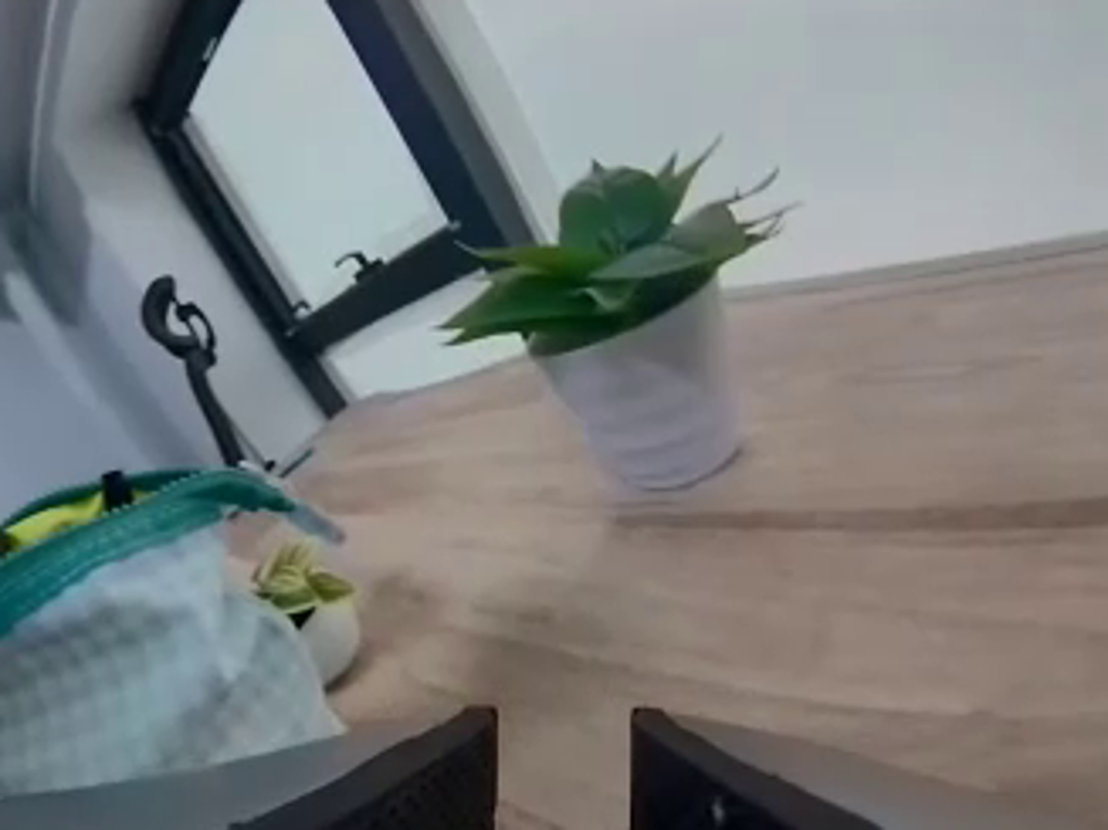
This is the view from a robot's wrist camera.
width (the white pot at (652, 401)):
8 centimetres
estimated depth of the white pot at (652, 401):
23 centimetres
